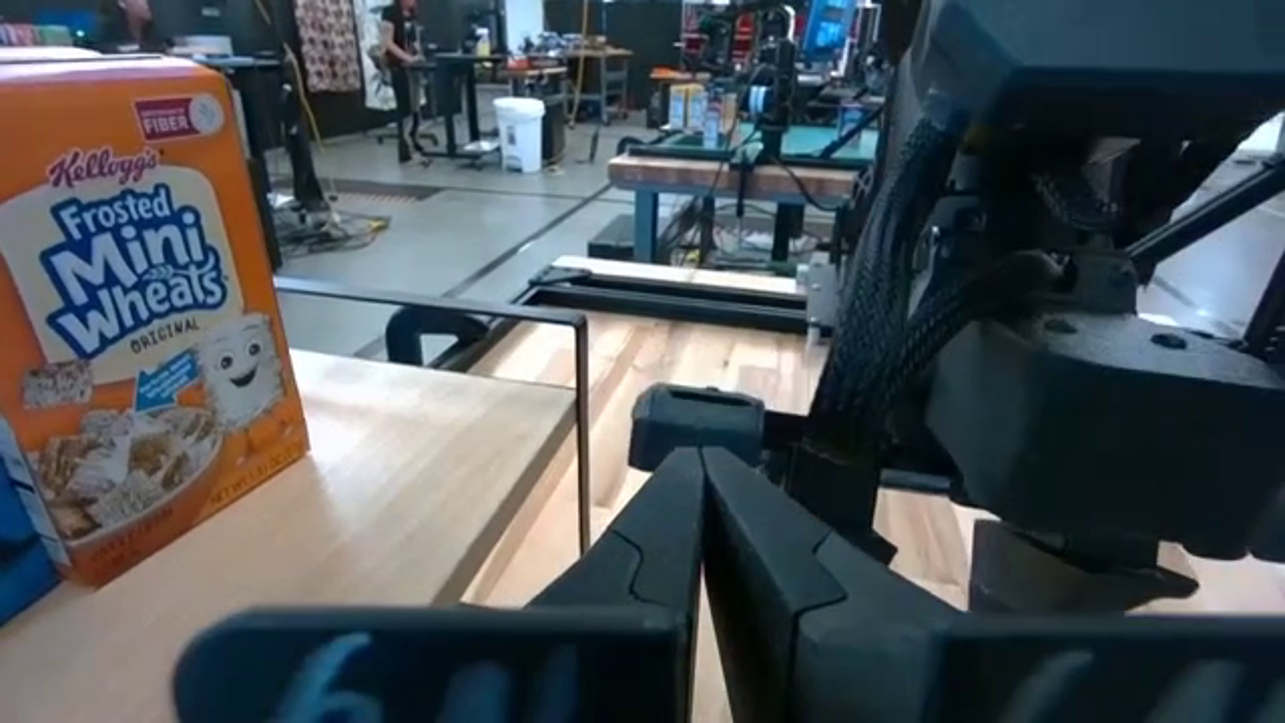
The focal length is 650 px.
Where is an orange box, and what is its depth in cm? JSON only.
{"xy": [149, 394], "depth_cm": 17.0}
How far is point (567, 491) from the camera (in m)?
0.454
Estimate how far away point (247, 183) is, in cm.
18.4
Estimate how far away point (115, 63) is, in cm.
15.2
